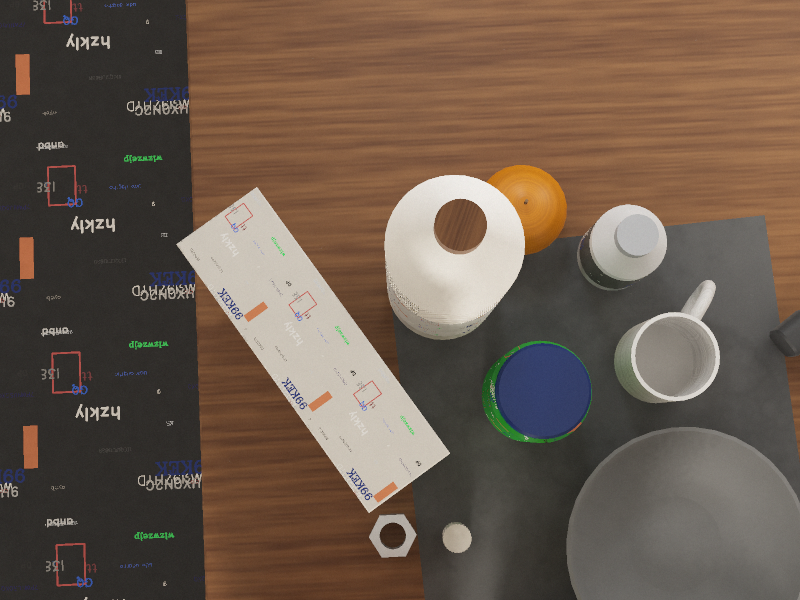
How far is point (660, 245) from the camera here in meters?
0.980

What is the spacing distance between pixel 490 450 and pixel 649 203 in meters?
0.236

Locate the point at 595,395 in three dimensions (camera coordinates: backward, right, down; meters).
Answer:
(-1.059, 0.155, 0.076)

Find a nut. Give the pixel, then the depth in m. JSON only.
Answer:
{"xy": [392, 550], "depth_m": 1.030}

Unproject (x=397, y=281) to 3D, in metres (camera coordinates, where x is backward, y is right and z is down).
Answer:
(-0.832, -0.002, -0.012)

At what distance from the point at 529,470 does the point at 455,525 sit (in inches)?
3.02

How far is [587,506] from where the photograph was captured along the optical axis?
40.18 inches

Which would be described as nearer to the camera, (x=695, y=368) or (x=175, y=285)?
(x=695, y=368)

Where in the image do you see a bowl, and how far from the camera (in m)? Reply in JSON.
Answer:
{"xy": [685, 522], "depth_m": 1.045}

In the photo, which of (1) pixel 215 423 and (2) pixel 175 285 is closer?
(1) pixel 215 423

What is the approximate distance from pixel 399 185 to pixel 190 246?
0.315 meters

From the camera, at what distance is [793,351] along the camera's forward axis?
3.383 ft

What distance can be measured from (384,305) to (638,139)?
0.245 metres

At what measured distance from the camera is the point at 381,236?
1.071m

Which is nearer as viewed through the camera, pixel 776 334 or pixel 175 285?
pixel 776 334

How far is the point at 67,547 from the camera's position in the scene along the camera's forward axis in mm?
1977

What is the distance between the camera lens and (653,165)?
1.078 m

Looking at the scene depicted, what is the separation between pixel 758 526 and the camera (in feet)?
3.390

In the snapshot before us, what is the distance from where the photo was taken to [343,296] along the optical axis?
106.6 cm
